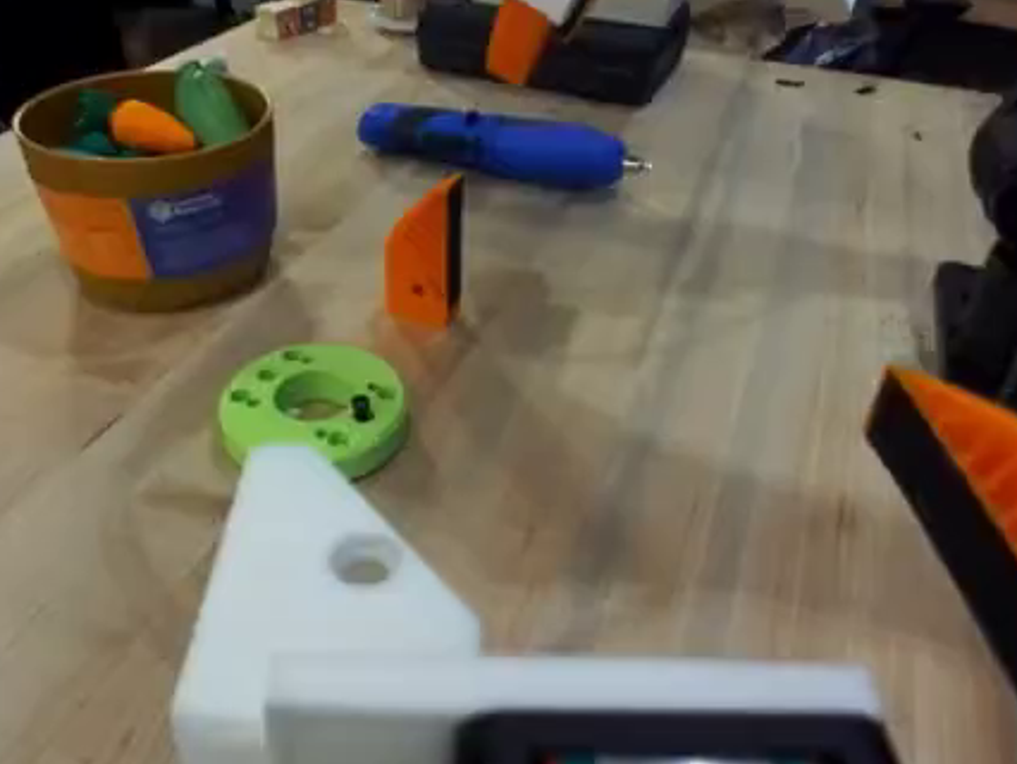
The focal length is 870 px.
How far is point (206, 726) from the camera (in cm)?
11.7
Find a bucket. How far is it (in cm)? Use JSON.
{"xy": [163, 220], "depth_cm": 46.0}
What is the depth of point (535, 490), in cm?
39.7
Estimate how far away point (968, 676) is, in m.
0.328
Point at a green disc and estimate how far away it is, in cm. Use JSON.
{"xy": [318, 397], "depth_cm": 43.5}
